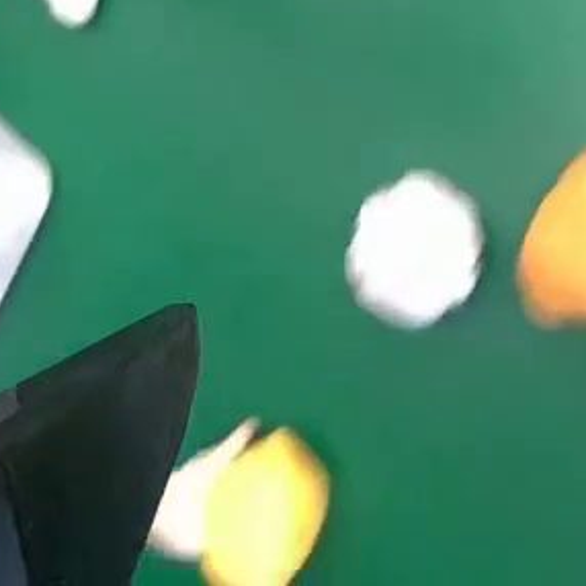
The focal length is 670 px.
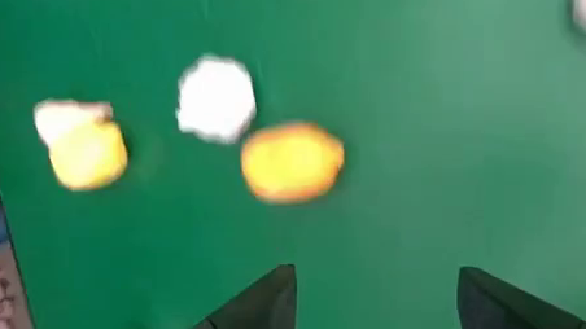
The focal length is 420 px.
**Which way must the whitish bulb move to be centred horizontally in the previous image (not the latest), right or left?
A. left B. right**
A. left

